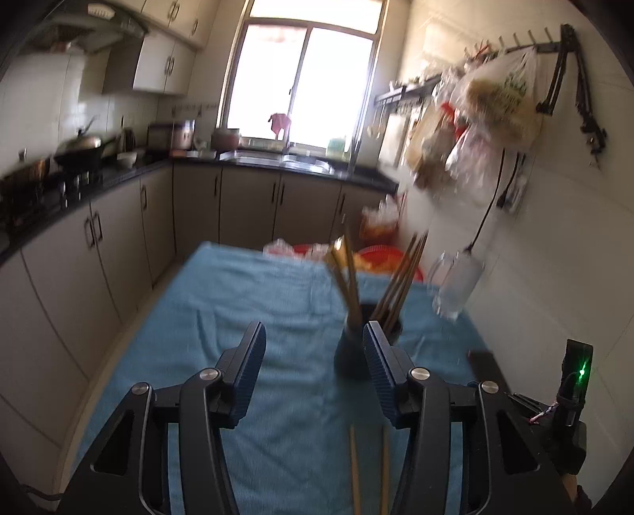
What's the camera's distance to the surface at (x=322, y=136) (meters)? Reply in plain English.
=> About 1.84m from the camera.
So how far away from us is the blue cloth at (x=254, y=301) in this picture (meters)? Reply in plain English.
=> Approximately 0.45m.
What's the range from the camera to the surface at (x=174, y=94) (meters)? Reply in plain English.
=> 1.32m.
